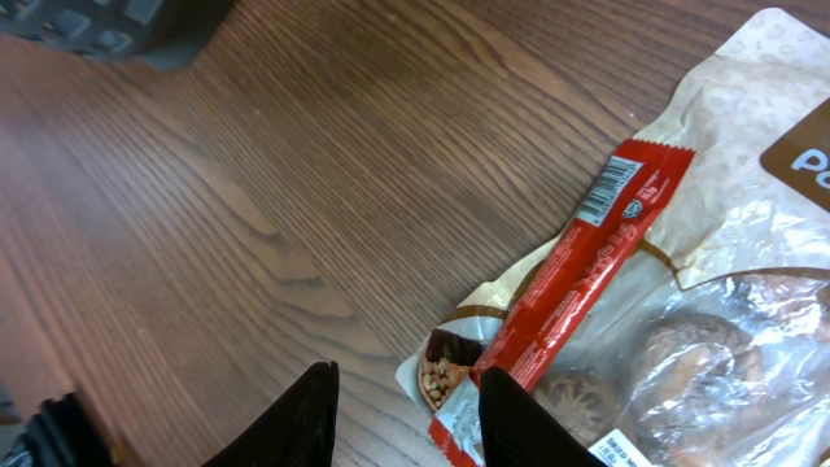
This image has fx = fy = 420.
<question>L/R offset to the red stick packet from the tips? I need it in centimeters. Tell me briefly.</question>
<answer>About 8.7 cm to the right, I think.</answer>
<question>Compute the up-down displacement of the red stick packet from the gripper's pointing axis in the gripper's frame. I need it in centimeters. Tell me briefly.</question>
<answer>I'd say 1.4 cm up.</answer>
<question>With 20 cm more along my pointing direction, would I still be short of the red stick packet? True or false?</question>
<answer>False</answer>
